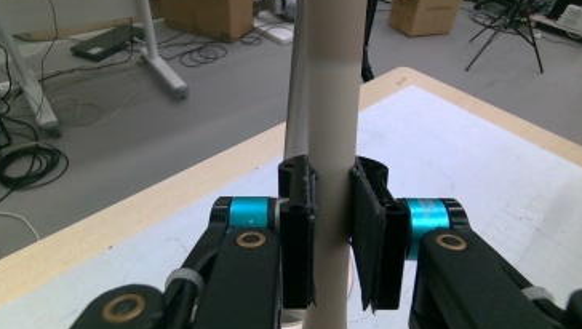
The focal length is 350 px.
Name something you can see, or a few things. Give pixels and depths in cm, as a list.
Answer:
- handle (333, 138): 9.5 cm

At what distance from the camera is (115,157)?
1.394m

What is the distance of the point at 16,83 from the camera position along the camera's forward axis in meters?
1.682

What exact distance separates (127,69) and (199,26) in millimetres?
604

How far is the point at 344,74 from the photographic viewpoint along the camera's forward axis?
0.298ft

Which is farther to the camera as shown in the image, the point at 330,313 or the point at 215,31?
the point at 215,31

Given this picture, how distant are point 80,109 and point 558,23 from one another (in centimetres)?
359.1

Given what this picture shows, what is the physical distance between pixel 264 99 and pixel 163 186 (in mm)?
1393

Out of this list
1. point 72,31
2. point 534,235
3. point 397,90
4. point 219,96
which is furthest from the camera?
point 72,31

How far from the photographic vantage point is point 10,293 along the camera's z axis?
1.070ft

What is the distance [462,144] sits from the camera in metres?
0.551

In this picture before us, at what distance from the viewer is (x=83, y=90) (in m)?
1.721

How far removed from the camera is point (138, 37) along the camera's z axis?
7.077 ft

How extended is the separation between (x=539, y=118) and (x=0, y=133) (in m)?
2.571

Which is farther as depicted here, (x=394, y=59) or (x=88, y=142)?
(x=394, y=59)

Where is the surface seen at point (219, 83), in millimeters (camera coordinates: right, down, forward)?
(-379, -432, 1869)

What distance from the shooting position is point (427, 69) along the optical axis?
225.6 cm

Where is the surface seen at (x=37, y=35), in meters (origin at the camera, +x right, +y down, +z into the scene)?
(-1.480, -0.752, 2.045)
